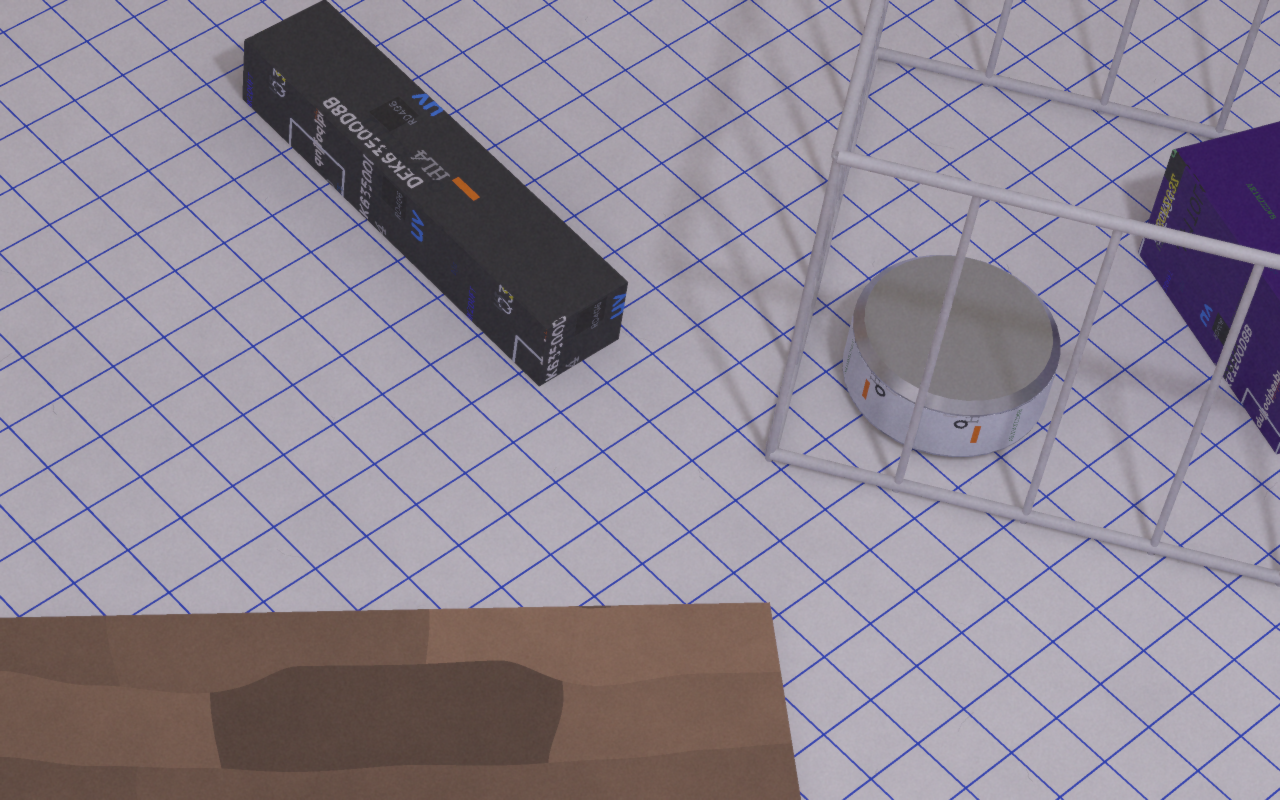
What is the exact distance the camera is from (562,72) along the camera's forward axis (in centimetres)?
149.9

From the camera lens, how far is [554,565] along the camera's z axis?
132.8 cm

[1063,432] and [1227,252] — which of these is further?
[1063,432]

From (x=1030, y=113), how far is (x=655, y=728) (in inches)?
14.96

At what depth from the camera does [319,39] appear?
56.80 inches

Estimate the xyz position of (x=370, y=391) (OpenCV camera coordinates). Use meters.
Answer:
(-0.108, -0.003, 1.373)

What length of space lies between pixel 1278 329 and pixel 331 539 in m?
0.388

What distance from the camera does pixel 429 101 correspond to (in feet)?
4.682

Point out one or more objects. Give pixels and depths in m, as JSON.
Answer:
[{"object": "can", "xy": [972, 364], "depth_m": 1.371}]

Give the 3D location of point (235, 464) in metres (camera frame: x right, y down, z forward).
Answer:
(-0.158, 0.025, 1.342)

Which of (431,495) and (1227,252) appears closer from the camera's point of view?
(1227,252)

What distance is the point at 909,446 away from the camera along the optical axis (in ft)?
4.421

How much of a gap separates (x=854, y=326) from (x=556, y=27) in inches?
8.93

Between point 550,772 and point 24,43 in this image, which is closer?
point 550,772

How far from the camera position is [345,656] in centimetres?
128.7

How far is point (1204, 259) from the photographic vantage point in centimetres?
141.8

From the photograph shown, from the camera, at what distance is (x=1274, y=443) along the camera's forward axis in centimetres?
140.4

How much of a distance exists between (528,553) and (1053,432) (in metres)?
0.208
